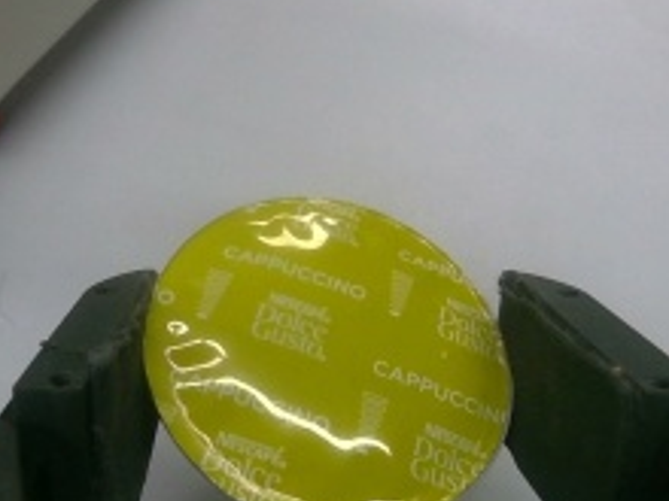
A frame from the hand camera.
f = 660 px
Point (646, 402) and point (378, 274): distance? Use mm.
40 millimetres
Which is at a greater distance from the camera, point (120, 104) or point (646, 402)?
point (120, 104)
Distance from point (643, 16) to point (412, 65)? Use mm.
91 millimetres
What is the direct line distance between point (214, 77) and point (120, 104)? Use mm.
29 millimetres
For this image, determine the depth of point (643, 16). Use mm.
241 millimetres
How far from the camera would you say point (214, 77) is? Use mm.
194 millimetres
